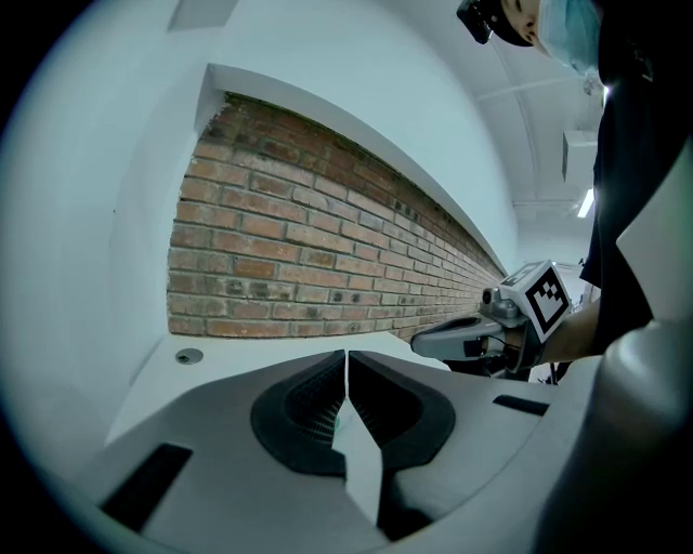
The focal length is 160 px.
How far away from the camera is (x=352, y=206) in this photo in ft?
1.83

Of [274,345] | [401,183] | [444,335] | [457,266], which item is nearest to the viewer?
[444,335]

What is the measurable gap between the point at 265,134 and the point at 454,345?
641 mm

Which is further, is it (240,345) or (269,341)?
(269,341)

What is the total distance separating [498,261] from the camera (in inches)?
64.20

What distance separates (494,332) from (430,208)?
86.2cm

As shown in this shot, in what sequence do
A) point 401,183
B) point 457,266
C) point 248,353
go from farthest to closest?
1. point 457,266
2. point 401,183
3. point 248,353

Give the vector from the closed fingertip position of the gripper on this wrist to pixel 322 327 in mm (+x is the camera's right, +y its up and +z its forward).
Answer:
(-97, -131, 447)

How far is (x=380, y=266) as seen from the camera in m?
0.67

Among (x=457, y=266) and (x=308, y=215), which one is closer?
(x=308, y=215)

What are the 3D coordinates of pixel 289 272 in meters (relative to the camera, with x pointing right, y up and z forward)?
(-0.172, 0.009, 0.471)

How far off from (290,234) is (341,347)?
39.7 cm

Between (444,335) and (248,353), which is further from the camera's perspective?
(248,353)

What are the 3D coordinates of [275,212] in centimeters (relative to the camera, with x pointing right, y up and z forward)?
(-20.3, 17.7, 42.4)

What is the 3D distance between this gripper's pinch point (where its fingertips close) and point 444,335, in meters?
0.12

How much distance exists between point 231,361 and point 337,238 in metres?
0.47

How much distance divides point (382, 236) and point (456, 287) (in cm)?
89.6

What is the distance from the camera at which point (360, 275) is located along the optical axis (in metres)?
0.61

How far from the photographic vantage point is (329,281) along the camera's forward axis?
0.55 meters

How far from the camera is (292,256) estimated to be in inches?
18.49

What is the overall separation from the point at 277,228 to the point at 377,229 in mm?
374

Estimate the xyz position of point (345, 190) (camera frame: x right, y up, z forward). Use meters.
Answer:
(-0.006, 0.293, 0.533)

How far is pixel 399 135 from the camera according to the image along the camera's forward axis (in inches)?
16.98

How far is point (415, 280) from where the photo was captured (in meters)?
0.81

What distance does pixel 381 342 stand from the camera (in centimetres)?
61.4

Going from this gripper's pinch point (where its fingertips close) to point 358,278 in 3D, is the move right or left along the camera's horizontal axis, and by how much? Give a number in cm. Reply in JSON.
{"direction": "right", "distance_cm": 3.5}

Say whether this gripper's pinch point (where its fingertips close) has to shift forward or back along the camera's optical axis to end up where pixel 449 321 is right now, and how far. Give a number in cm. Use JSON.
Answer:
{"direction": "forward", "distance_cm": 9.2}
